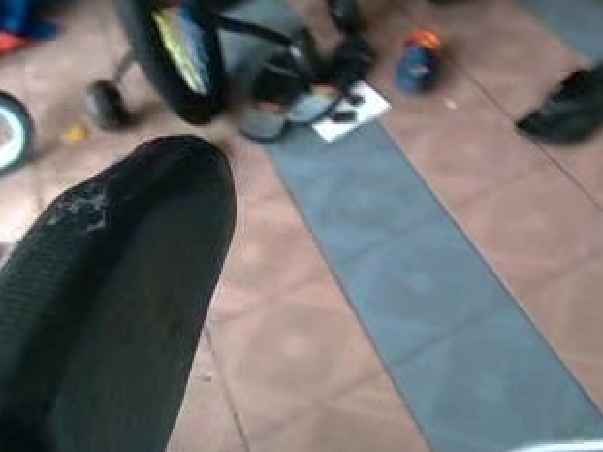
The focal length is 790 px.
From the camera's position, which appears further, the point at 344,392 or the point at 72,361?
the point at 344,392

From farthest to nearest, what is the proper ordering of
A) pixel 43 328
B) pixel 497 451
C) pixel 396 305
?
pixel 396 305 > pixel 497 451 > pixel 43 328

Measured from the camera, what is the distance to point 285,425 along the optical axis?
39.42 inches

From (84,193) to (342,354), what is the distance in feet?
3.19

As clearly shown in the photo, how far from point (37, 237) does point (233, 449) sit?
0.97 meters

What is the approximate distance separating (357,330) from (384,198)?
22.0 cm

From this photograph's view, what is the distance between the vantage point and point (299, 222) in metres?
1.20

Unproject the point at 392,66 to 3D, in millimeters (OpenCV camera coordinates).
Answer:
(161, -280, 1355)

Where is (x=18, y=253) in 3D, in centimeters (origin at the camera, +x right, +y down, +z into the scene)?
(-2.4, 0.2, 7.4)

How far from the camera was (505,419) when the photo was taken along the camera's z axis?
0.91 metres

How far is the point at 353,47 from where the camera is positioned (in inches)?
54.66

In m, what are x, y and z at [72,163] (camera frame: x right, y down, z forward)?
(-0.392, -0.112, 1.441)

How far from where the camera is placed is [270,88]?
53.93 inches

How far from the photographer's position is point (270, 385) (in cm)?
104.4

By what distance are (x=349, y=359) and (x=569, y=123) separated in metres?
0.47

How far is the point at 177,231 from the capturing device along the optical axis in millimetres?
86

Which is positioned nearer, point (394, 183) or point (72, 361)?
point (72, 361)

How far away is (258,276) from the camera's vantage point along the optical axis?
3.800 feet

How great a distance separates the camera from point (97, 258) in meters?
0.07

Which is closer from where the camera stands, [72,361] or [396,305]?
[72,361]

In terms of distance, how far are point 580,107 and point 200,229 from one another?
111.7cm

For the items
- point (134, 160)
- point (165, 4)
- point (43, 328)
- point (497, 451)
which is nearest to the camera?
point (43, 328)

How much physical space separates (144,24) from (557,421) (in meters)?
0.78
